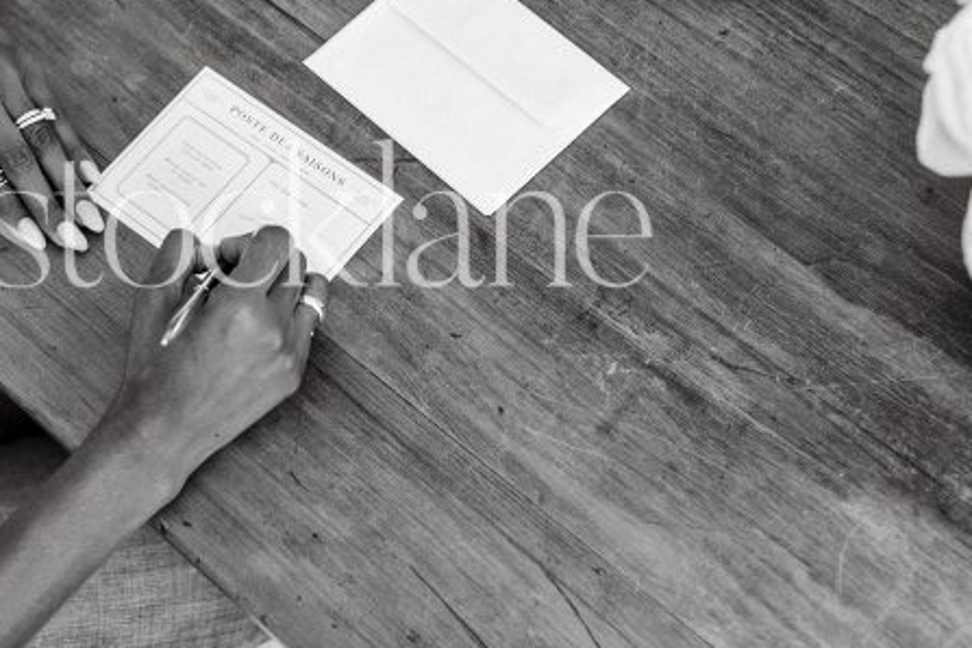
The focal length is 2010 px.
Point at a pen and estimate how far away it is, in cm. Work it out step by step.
Position in the image: (188, 307)
Opposite edges: (162, 346), (212, 272)
Size in pixels = sqrt((212 - 162)^2 + (346 - 272)^2) = 89 px
True size ≈ 5.3 cm
Distance from the camera = focal length * true size / size in pixels = 2010 * 5.3 / 89 = 119.7 cm
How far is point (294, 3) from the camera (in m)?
1.289
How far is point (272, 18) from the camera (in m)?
1.286
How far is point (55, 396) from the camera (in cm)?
120.4
